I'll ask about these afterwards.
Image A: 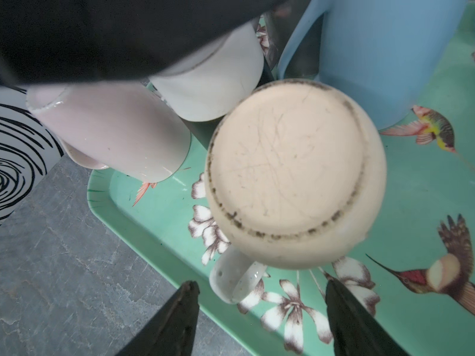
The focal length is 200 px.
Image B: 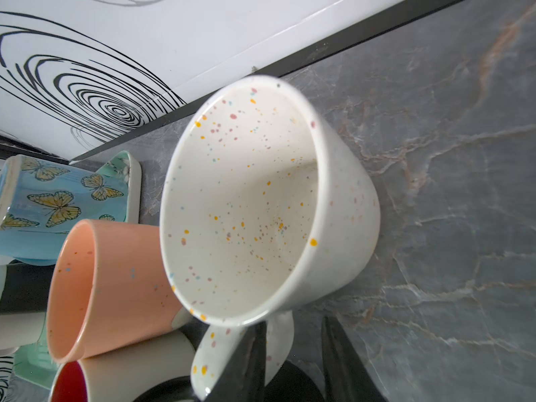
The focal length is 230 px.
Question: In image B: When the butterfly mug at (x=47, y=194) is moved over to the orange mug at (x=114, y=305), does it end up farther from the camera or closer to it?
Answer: Closer

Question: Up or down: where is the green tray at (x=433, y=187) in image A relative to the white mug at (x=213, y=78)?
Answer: Down

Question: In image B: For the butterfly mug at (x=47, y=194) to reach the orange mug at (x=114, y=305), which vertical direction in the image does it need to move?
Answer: Down

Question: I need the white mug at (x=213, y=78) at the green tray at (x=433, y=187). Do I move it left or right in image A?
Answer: Right

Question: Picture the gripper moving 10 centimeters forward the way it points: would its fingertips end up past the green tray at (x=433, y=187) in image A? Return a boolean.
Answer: True

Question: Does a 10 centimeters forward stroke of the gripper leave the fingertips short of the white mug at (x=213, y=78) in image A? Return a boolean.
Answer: False

